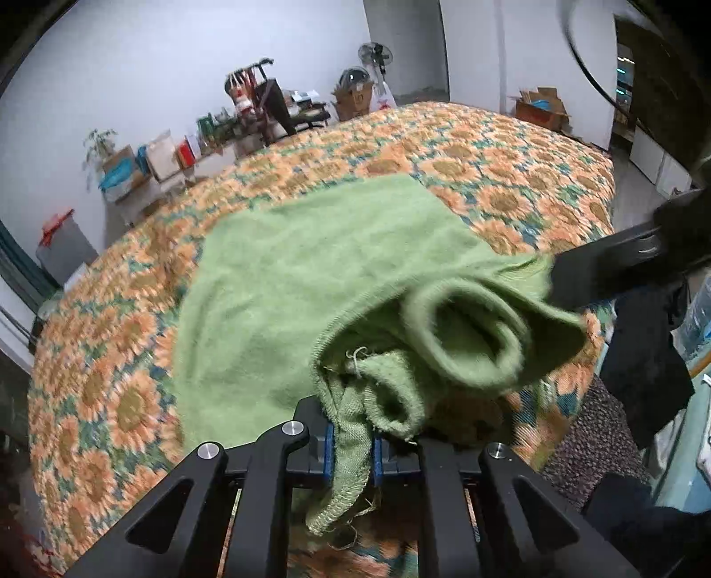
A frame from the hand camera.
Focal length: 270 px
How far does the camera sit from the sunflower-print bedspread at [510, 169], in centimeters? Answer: Approx. 28.6 cm.
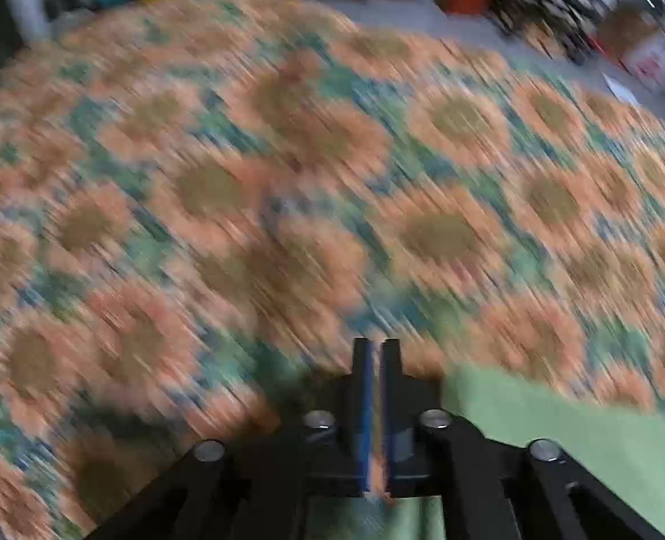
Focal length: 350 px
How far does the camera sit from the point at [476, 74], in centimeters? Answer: Approx. 24.3 cm.
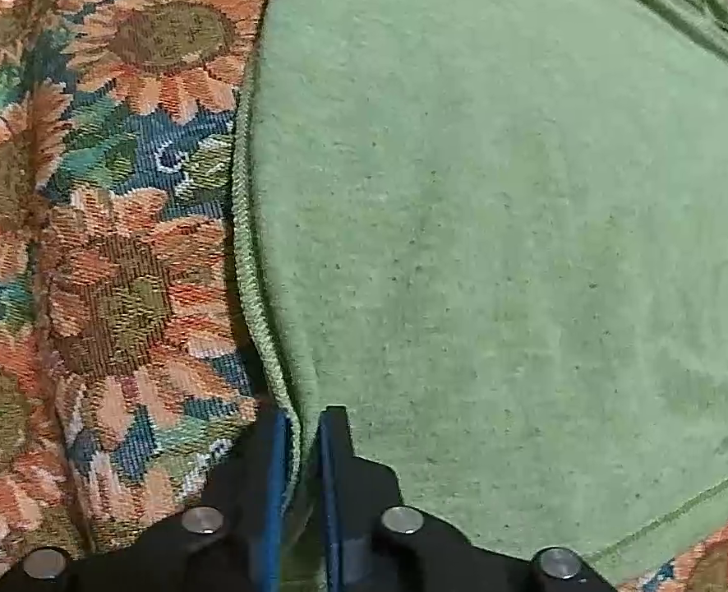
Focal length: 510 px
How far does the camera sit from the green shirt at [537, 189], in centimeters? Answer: Approx. 17.3 cm.
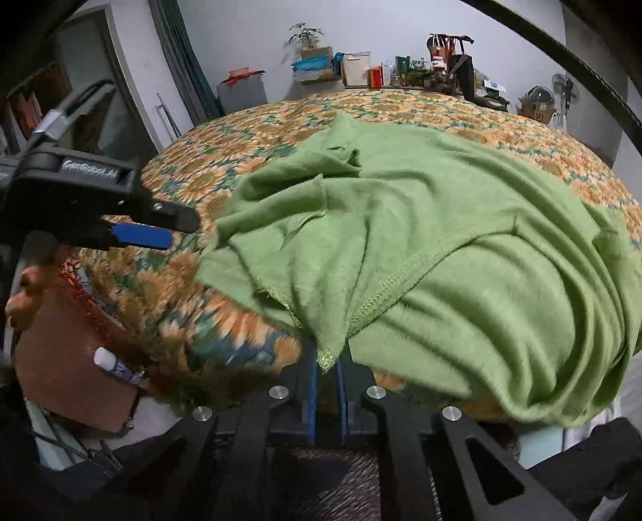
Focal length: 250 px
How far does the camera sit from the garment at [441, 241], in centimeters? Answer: Approx. 13.5 cm.
